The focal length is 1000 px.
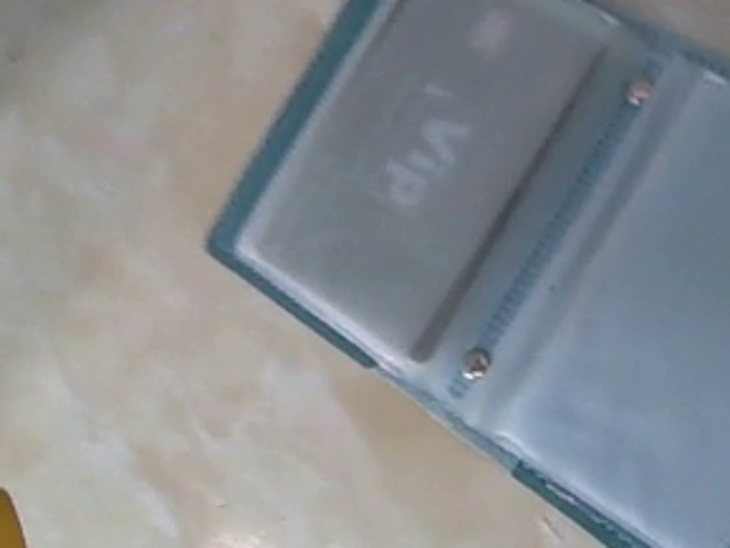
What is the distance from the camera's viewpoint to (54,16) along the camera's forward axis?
306 millimetres

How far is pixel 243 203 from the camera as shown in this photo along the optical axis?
0.855 feet

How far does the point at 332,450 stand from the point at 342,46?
10.0cm

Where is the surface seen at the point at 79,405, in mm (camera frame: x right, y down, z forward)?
(-75, 34, 282)

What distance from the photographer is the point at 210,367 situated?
0.873ft

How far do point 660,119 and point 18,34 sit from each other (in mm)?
199

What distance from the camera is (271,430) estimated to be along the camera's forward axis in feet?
0.839

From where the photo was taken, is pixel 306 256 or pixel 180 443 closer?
pixel 306 256

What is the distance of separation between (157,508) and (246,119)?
10.2 cm

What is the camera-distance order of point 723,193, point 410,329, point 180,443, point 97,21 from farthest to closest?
point 97,21, point 180,443, point 410,329, point 723,193

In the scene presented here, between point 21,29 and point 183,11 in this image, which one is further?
point 21,29

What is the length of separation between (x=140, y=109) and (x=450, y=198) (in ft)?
0.342

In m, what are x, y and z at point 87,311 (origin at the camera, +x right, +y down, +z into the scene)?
(-0.074, 0.009, 0.285)

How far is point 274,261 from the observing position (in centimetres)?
25.0

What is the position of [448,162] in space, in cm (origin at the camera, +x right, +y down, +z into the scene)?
(2.0, -2.6, 23.1)

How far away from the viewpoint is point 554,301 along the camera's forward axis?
0.717 ft

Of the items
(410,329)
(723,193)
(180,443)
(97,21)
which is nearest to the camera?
(723,193)

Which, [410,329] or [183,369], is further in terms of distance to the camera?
[183,369]

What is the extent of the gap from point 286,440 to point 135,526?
0.156 feet

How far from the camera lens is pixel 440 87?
23.5cm

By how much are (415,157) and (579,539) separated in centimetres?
9.4

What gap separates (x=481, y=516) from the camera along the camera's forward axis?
0.230 meters

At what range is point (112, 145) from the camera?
290mm
